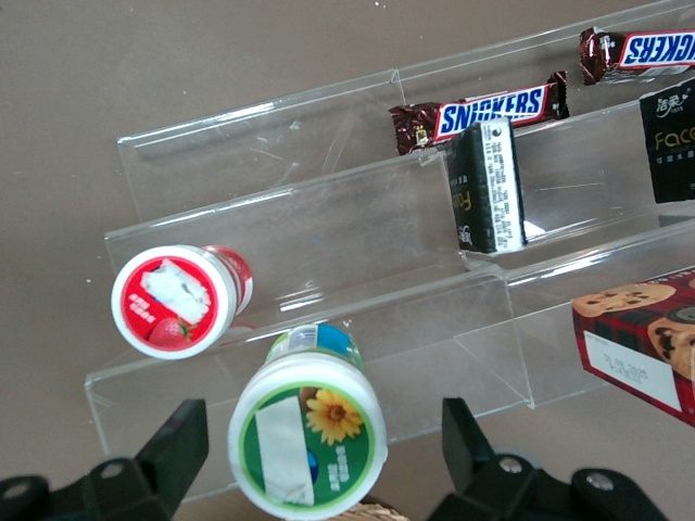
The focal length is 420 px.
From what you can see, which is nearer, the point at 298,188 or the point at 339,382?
the point at 339,382

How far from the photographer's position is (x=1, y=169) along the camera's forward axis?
34.9 cm

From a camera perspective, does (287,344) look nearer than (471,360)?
Yes

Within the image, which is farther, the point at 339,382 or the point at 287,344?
the point at 287,344

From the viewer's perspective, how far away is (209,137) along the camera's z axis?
35.8 cm

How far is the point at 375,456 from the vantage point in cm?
14.0

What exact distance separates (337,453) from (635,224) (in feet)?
0.948

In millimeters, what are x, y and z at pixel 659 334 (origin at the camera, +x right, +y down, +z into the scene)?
(124, 30, 167)

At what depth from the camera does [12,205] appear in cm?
35.1

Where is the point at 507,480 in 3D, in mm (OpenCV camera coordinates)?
(34, 49, 92)

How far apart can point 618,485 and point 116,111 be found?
1.340 feet

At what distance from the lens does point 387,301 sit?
0.228 meters

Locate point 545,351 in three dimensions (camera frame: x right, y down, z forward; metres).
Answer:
(0.109, 0.051, 0.235)

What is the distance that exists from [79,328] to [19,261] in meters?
0.076

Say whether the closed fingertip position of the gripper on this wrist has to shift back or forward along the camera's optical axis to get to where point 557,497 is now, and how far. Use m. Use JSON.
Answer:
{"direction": "back", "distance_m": 0.061}

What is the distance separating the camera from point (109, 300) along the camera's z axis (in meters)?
0.360

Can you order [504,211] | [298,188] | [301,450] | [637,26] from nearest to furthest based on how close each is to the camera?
[301,450], [504,211], [298,188], [637,26]

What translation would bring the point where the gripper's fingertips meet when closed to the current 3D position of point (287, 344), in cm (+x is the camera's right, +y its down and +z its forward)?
(-2.1, -1.5, 3.9)

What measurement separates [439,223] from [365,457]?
0.756 feet

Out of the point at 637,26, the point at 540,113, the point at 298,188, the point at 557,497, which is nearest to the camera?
the point at 557,497

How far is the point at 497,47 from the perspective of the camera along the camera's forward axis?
0.370 metres

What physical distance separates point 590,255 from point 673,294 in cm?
4.3

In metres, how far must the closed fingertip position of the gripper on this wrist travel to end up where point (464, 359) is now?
0.107

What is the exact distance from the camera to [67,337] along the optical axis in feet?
1.176

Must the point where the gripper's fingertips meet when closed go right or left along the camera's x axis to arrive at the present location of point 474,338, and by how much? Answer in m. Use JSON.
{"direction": "right", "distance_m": 0.077}

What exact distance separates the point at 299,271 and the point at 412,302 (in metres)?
0.135

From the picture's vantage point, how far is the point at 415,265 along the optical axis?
350 mm
